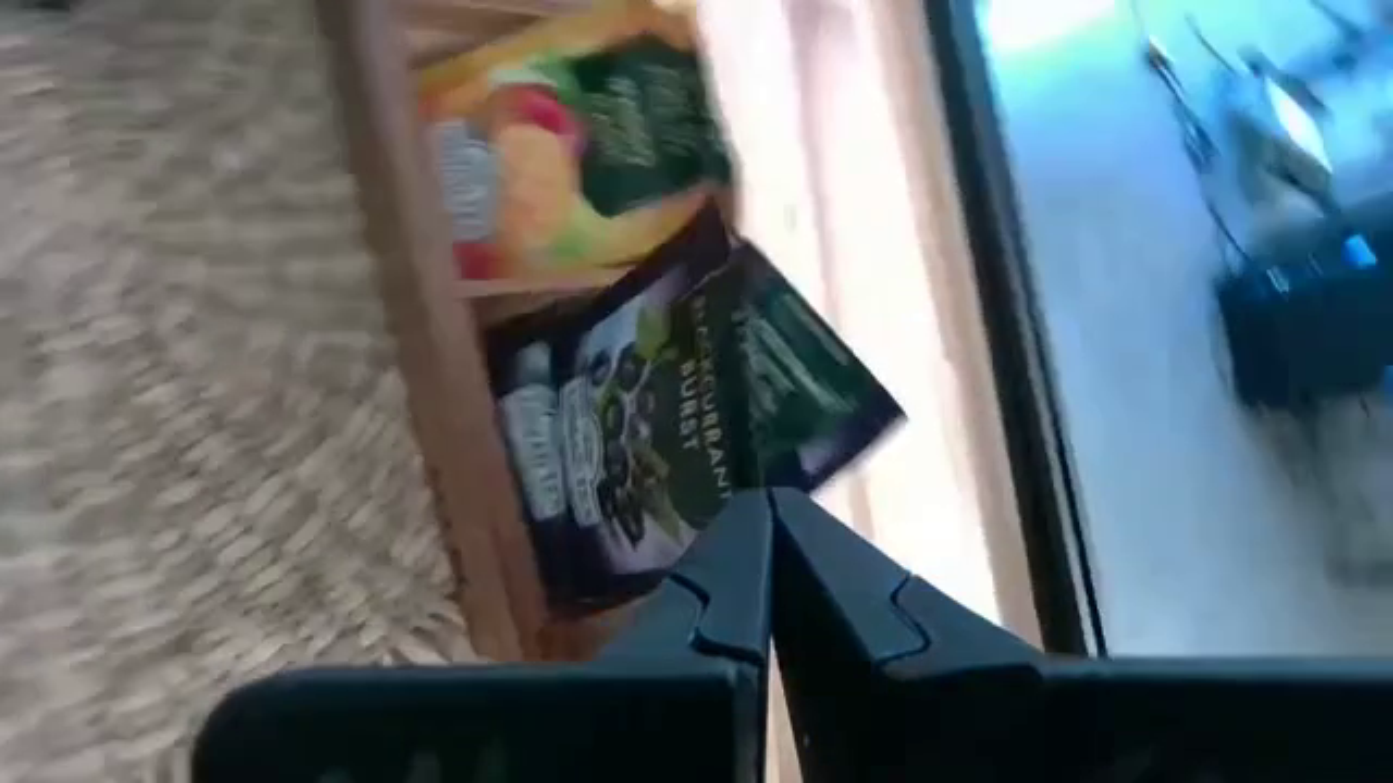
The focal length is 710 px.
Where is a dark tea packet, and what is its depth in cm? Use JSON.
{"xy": [684, 390], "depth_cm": 16.0}
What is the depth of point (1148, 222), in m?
2.208
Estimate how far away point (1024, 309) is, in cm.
32.9
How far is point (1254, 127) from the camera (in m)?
2.650
